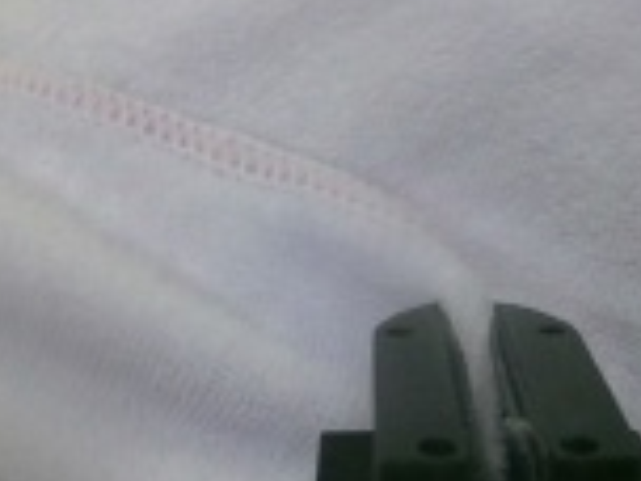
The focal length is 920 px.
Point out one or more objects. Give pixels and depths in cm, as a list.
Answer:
- hem [453, 276]: 12.0 cm

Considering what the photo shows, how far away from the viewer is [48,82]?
0.576 ft

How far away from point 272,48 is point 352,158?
3.5cm

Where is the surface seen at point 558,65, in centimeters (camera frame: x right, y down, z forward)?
(3.8, -2.7, 14.5)

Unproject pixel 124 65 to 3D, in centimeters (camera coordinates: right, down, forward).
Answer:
(-3.5, -3.1, 17.3)

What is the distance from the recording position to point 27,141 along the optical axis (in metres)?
0.169

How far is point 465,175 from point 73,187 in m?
0.067

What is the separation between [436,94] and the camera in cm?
15.0

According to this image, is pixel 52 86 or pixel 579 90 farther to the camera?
pixel 52 86

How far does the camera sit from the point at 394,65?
6.19 inches

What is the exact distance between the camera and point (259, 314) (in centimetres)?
12.6

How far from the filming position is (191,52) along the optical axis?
0.171 metres

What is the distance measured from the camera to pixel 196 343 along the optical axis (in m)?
0.125

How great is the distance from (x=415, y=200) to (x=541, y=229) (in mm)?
19

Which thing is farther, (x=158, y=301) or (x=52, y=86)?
(x=52, y=86)

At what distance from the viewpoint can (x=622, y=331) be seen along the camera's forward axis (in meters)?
0.108

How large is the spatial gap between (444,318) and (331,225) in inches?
1.06
